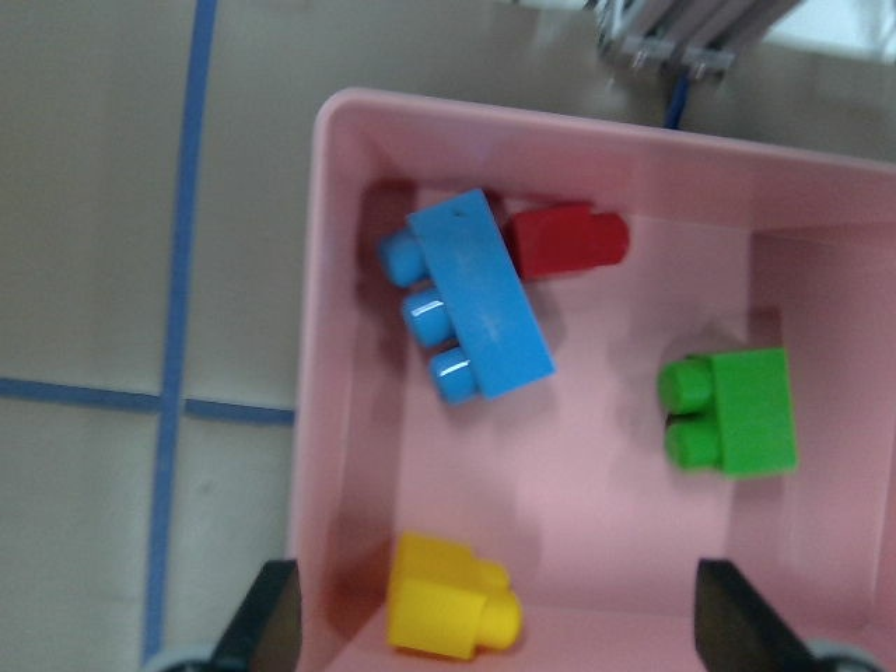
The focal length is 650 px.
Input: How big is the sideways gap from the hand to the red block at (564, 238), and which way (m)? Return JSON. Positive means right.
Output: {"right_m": 0.047}
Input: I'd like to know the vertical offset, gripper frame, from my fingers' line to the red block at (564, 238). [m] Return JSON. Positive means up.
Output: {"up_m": 0.090}
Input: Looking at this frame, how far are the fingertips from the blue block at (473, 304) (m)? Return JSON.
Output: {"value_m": 0.176}
